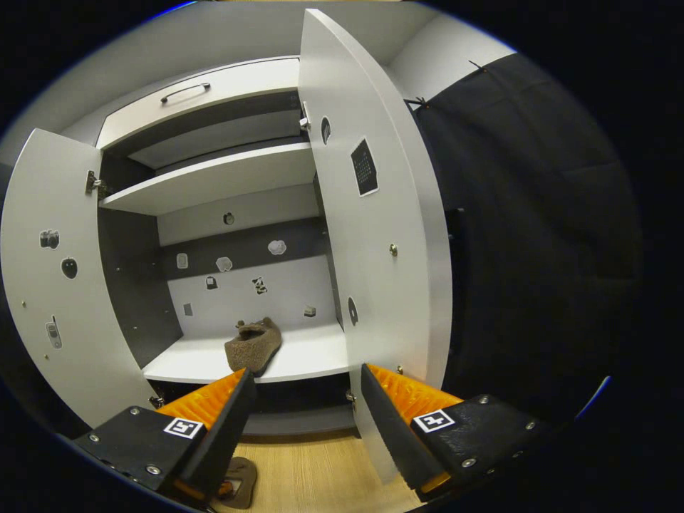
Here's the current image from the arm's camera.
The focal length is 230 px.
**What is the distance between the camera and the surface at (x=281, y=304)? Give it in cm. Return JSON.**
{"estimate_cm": 68.1}

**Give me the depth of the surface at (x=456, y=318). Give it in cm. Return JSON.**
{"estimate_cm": 105.5}

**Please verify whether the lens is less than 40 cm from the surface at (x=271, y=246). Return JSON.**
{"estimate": false}

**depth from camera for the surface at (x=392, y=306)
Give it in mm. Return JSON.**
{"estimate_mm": 167}

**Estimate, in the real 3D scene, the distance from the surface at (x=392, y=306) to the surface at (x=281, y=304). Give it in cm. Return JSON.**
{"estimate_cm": 57.6}

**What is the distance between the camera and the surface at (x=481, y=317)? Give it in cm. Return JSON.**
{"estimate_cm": 94.0}

